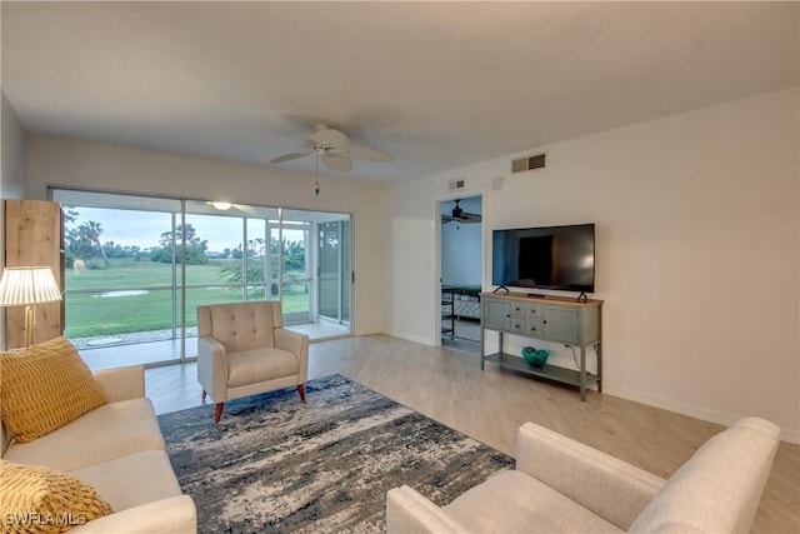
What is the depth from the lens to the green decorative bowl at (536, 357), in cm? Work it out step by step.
Opposite edges: (521, 353), (549, 353)
Real size across the view ≈ 30.2 cm
Apparent size = 549 − 521 = 28 px
Focal length ≈ 360 px
Depth = focal length × real size / apparent size = 360 × 30.2 / 28 = 388.3 cm
